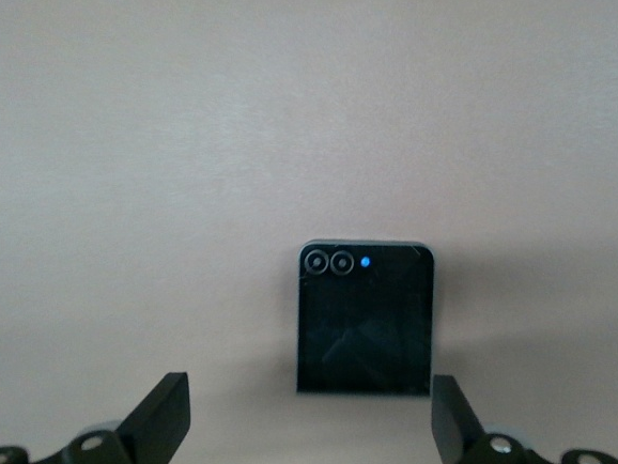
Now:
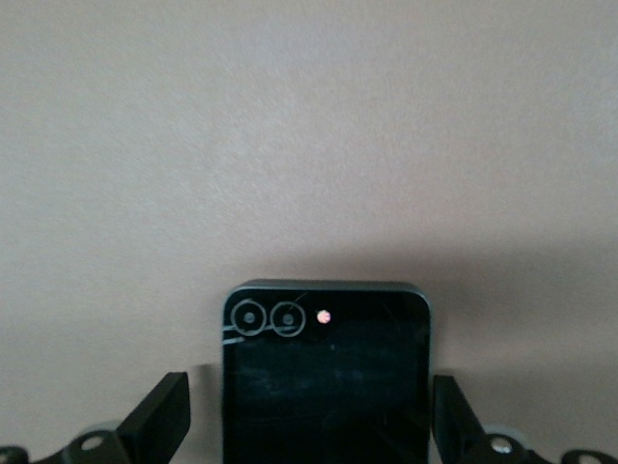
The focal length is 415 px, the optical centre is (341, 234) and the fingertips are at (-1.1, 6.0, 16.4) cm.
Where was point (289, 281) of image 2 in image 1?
[340, 240]
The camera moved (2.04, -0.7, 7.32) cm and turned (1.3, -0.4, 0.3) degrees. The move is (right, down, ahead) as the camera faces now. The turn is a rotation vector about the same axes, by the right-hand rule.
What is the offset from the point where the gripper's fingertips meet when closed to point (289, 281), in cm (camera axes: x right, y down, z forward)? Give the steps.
In image 1: (340, 240)
Lens distortion: small
With the camera's turn undone = (340, 240) rotated by (-1.3, 0.4, -0.3) degrees = (343, 249)
Parallax in x = 343 − 289 = 54 px
Pixels from centre = 343 − 341 = 2 px
Depth = (focal length × move right − pixels from centre × move ahead) / parallax = (415 × 2.04 − 2 × 7.32) / 54 = (846.6 − 14.64) / 54 = 831.96 / 54 = 15.4 cm
Right of the camera = (x − centre x) × depth / focal length = (289 − 341) × 15.4 / 415 = -1.9 cm
Down from the camera = (y − centre y) × depth / focal length = (281 − 234) × 15.4 / 415 = 1.7 cm
From the fingertips = (right, down, depth) − fingertips = (-1.9, 1.7, 15.4) − (-1.1, 6.0, 16.4) = (-0.8, -4.3, -1.0) cm
Is that point where the fingertips would close? no
